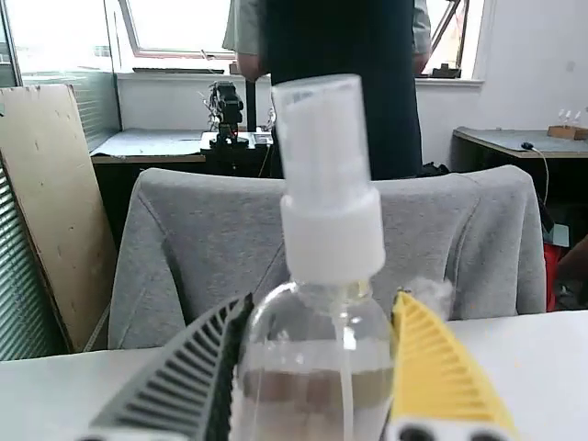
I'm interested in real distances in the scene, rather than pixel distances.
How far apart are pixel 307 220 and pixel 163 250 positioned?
377 mm

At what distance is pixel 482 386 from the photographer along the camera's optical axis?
0.086m

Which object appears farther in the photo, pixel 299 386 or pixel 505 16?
pixel 505 16

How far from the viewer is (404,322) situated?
0.352 ft

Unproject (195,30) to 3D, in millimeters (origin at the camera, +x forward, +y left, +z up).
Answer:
(1796, 428, 827)

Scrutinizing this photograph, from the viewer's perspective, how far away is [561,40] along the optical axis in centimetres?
190.6

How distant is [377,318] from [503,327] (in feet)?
1.563

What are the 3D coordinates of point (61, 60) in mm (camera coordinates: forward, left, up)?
(1150, 645, 449)

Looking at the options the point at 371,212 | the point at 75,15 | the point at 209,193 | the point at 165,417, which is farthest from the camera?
the point at 75,15

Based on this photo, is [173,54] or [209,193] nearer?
[209,193]

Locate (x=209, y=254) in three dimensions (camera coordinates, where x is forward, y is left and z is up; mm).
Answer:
(452, 92, -35)

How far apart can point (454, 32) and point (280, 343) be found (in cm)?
220.3

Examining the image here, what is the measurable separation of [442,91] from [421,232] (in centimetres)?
168.2

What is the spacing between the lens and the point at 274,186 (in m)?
0.434

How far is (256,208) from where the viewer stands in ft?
1.428

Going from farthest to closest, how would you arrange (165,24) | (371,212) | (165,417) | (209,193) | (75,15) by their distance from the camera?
(165,24)
(75,15)
(209,193)
(371,212)
(165,417)

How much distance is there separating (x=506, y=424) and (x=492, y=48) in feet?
7.159

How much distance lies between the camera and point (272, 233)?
0.447m

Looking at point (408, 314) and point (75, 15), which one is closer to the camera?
point (408, 314)

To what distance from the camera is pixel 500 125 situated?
200.7 cm

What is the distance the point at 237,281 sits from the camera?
46.7 cm

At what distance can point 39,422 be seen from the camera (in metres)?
0.374

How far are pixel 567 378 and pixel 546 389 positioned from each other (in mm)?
35
